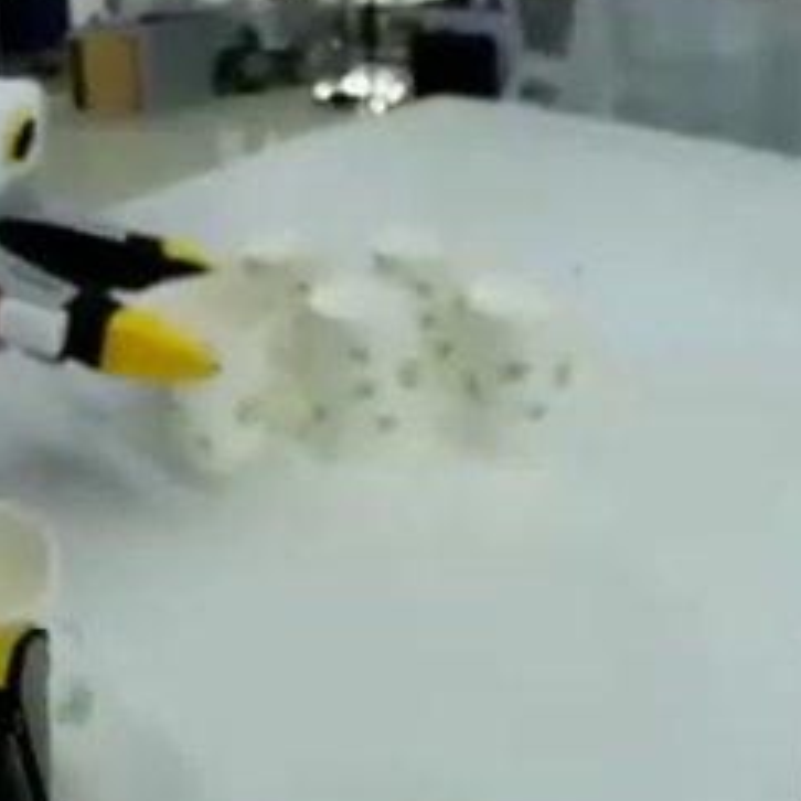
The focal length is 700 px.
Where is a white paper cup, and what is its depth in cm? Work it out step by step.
Location: (359, 329)
Edges: (296, 370), (418, 361)
Size in the image = sqrt((418 - 296)^2 + (370 - 361)^2) = 122 px
Real size ≈ 6.2 cm
Distance = focal length * real size / size in the image = 700 * 6.2 / 122 = 35.6 cm
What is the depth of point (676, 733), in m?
0.22
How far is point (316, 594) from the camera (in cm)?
28.3
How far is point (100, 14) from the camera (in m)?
4.87
